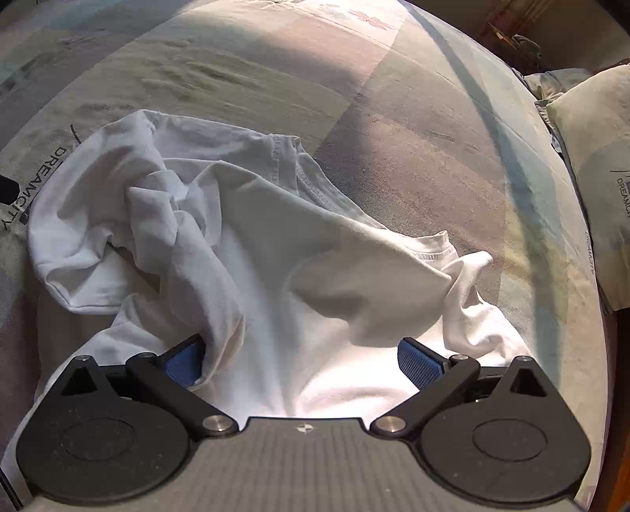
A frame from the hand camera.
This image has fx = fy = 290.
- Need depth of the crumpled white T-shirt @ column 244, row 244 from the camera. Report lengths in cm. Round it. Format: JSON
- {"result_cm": 21}
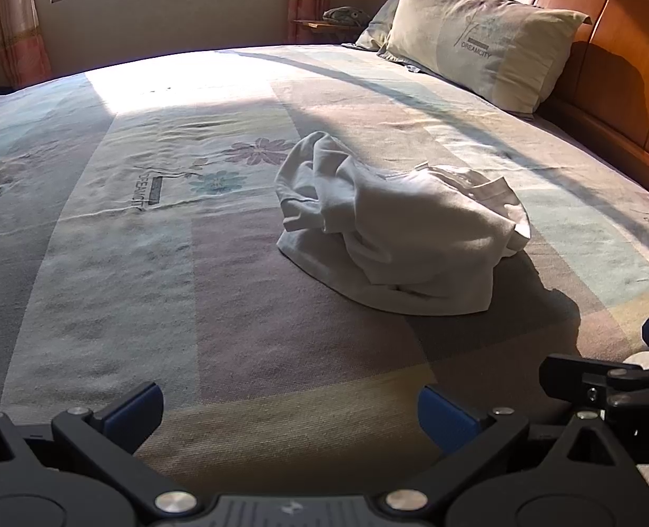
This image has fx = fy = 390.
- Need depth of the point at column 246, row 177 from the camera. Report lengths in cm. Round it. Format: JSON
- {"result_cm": 48}
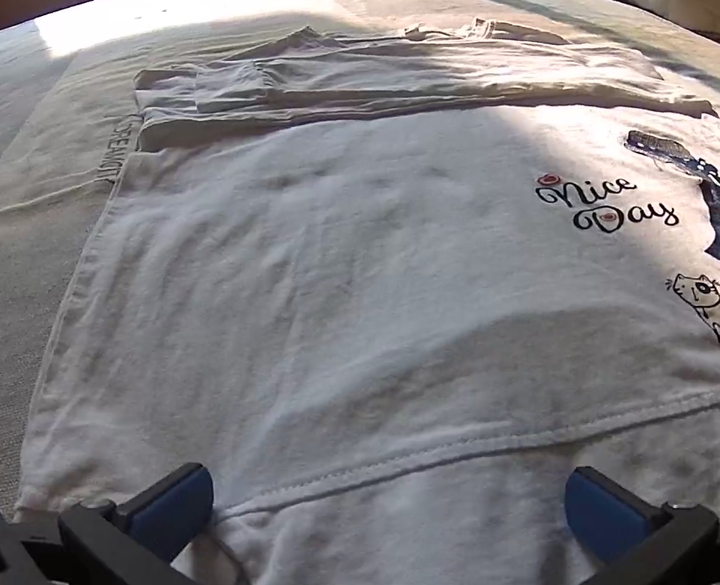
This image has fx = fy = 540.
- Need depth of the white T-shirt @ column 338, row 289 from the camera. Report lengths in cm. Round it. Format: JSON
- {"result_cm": 21}
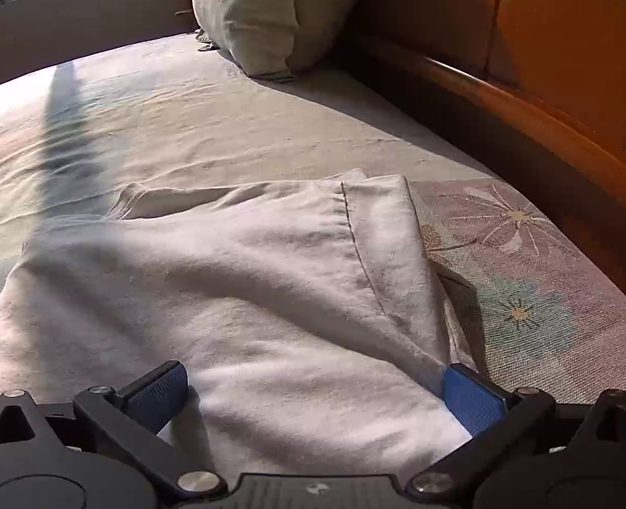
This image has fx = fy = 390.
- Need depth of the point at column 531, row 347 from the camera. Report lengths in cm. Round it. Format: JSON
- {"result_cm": 18}
